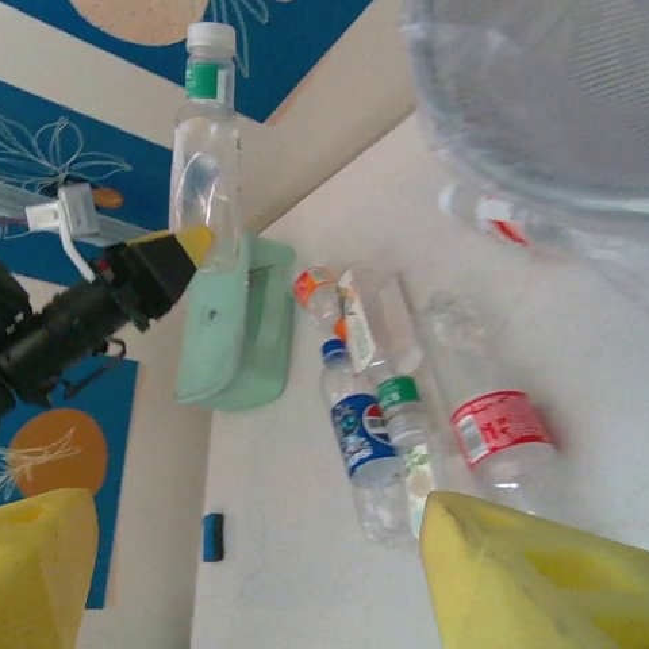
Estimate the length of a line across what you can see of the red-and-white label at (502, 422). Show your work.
Real span ≈ 6.2 cm
Opposite edges: (456, 438), (537, 412)
Apparent span = sqrt((537 - 456)^2 + (438 - 412)^2) = 85 px
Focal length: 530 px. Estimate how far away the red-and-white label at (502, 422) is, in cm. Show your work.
Depth = focal length * real span / apparent span = 530 * 6.2 / 85 = 38.7 cm
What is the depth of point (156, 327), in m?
1.020
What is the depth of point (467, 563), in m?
0.076
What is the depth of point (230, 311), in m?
0.787
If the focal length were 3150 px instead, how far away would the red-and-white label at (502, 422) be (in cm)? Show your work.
Depth = focal length * real span / apparent span = 3150 * 6.2 / 85 = 229.8 cm
